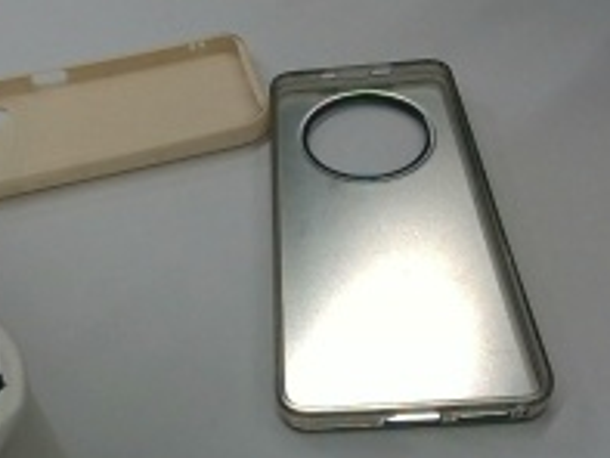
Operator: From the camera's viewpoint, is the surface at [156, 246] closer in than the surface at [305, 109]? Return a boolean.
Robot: true
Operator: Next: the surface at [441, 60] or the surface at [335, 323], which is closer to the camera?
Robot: the surface at [335, 323]
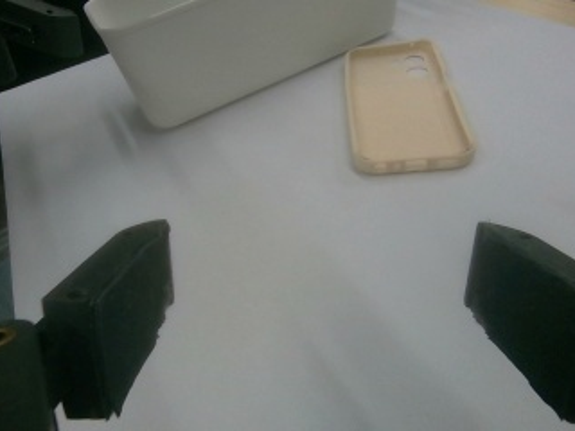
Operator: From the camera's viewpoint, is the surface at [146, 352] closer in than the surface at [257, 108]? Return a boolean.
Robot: true
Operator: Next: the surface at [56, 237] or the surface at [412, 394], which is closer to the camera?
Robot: the surface at [412, 394]
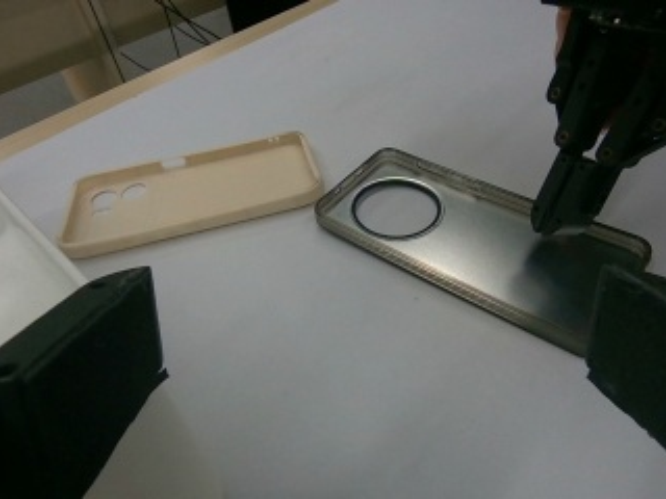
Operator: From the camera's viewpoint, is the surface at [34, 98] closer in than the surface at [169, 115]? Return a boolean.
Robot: false
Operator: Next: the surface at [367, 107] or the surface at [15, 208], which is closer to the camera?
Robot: the surface at [15, 208]
